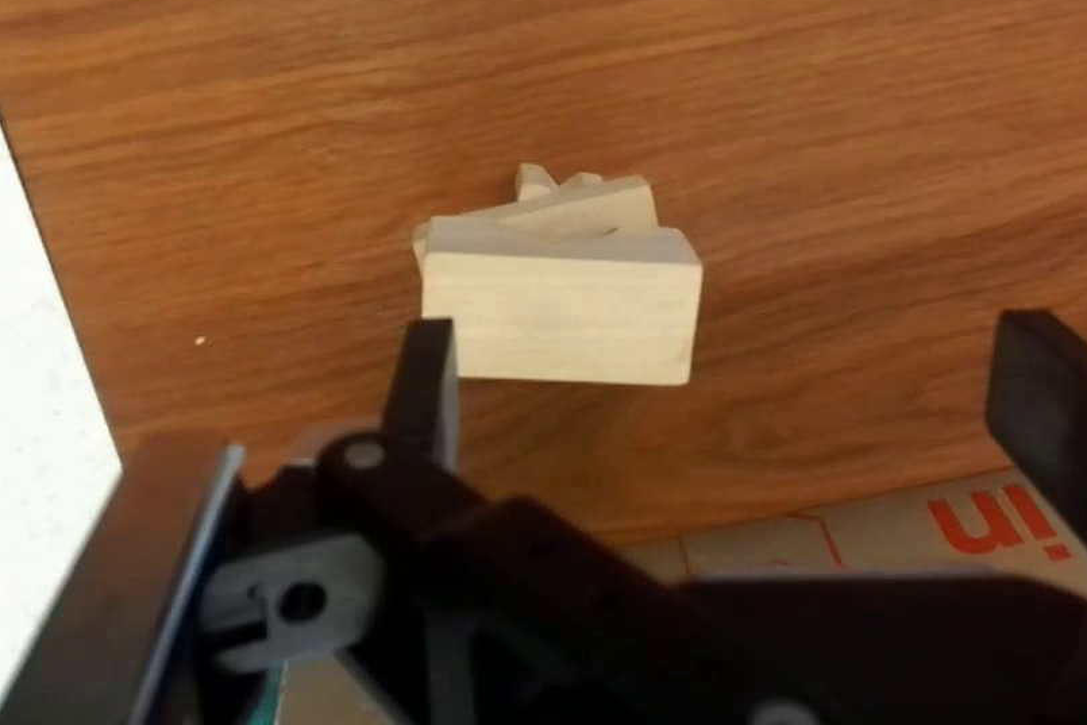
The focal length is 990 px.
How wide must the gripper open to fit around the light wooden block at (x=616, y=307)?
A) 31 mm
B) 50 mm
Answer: A) 31 mm
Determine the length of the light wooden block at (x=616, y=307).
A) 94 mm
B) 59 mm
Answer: B) 59 mm
